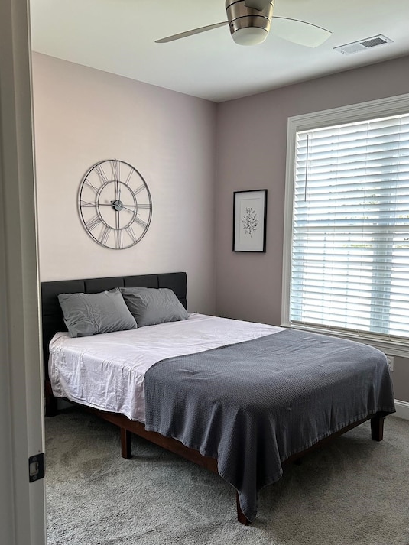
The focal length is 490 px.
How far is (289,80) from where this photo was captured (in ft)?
14.7

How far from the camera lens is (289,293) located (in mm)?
4741

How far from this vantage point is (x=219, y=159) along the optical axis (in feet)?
17.4

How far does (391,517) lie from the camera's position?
2533mm

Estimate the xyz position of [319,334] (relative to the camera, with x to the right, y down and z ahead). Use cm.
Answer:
(105, 57, 445)

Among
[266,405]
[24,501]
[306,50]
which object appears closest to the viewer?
[24,501]

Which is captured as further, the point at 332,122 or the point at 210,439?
the point at 332,122

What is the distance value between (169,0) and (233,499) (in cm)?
292

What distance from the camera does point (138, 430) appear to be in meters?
3.01

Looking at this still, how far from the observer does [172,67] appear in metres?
4.16

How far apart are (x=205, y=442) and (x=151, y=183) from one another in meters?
2.87

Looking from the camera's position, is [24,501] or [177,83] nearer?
[24,501]

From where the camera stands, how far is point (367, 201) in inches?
164

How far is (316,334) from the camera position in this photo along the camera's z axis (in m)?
4.11

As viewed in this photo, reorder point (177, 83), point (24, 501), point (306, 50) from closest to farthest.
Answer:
point (24, 501) → point (306, 50) → point (177, 83)

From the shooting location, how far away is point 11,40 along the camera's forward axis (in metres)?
0.94

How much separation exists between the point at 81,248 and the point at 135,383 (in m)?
1.68

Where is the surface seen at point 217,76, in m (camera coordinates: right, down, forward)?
(0.11, -1.74, 4.40)

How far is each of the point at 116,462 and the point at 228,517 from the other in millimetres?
924

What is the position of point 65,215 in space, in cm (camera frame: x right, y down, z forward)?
(-117, -47, 408)

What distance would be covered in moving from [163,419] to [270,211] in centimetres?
269

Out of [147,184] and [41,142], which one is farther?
[147,184]

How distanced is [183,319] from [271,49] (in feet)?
7.73
